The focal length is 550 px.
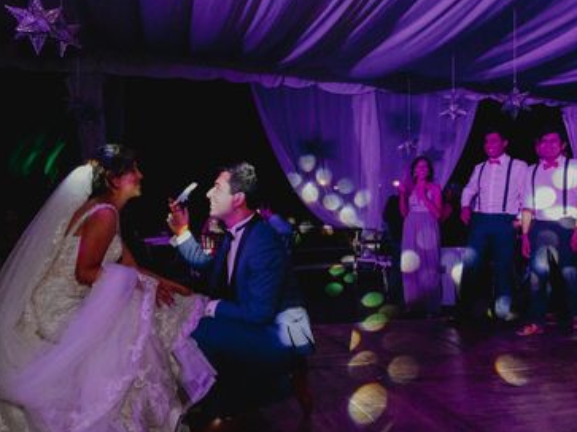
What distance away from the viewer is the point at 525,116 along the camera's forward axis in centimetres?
917

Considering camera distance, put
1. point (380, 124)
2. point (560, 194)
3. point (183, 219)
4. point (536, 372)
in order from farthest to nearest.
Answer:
point (380, 124), point (560, 194), point (536, 372), point (183, 219)

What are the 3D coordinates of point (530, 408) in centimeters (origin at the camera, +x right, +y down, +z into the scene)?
(135, 108, 302)

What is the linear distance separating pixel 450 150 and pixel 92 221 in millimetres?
6569

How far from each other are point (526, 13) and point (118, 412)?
16.7 feet

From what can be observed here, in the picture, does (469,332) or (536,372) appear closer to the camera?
(536,372)

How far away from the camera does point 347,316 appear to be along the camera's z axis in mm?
5928

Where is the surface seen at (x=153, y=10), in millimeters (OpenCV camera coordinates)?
(-1269, -1934, 5284)

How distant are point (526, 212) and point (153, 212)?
4.73 metres

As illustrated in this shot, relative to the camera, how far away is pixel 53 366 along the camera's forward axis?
6.81 ft

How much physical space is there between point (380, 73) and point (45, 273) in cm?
572

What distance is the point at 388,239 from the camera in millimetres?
7192

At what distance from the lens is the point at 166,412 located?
2313 mm

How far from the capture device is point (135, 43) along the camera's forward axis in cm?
624

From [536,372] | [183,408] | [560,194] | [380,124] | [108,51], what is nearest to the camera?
[183,408]

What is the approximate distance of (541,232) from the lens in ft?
16.8

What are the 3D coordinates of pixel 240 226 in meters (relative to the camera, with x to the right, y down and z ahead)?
(-0.25, 0.06, 2.86)

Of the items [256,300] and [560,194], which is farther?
[560,194]

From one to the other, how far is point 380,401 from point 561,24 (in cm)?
442

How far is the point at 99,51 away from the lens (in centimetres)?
638

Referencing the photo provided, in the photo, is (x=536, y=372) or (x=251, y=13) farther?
(x=251, y=13)

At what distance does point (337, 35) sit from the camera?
19.4 ft

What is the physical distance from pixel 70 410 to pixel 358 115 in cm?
627
